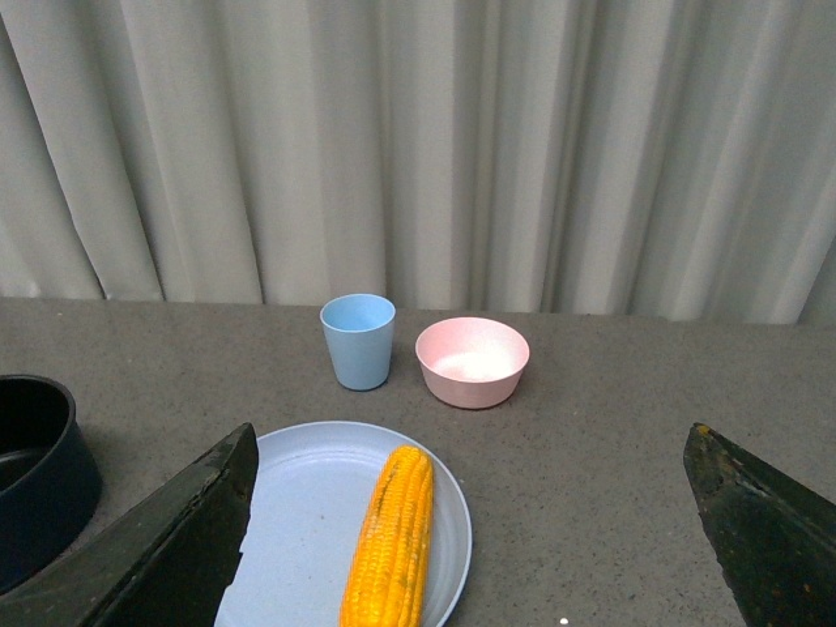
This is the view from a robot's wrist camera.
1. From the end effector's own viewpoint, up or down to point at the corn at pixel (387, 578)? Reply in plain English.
The gripper, to aim squarely at the corn, must move in the image down.
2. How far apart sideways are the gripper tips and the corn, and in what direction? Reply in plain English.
The TCP must translate sideways to align with the corn, by 27 mm left.
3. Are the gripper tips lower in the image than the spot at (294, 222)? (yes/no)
Yes.
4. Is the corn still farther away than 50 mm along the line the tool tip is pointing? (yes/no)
Yes.
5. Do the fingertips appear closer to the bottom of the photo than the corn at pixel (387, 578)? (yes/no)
No.
